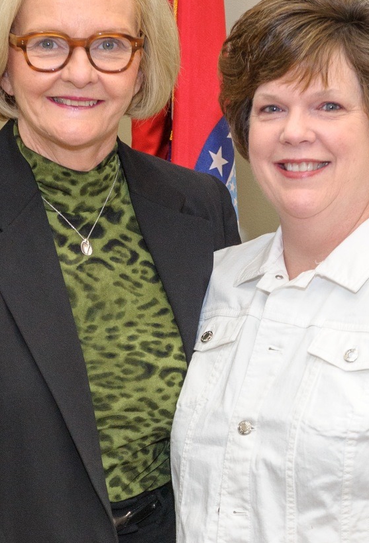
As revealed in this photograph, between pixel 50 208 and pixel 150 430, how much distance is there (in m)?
0.37

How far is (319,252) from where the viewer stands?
147 centimetres

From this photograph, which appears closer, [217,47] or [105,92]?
[105,92]

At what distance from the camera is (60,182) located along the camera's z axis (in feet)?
5.40

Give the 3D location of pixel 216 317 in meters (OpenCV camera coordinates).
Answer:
(0.05, 0.07, 1.60)

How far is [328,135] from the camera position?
1406 mm

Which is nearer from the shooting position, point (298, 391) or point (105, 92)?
point (298, 391)

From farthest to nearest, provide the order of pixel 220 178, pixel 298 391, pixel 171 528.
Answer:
pixel 220 178 > pixel 171 528 > pixel 298 391

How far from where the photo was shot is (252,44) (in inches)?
57.0

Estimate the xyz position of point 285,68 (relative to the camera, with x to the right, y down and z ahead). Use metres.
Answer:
(0.13, -0.25, 1.41)

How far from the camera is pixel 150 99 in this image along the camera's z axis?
1786 mm

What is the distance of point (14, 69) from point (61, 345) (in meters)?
0.43

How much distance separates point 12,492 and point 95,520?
12 cm

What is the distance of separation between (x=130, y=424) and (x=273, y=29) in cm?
56

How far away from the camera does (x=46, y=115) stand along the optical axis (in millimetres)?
1599

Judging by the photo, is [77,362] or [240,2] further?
[240,2]

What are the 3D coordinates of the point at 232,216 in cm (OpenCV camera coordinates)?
(8, -10, 193)

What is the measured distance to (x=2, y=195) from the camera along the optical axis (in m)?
1.58

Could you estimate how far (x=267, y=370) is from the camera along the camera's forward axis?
4.60ft

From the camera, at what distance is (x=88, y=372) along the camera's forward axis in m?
1.51

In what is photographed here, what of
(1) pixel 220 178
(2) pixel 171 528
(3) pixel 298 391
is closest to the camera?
(3) pixel 298 391

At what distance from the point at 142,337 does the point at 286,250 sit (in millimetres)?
244

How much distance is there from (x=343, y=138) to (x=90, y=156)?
16.9 inches
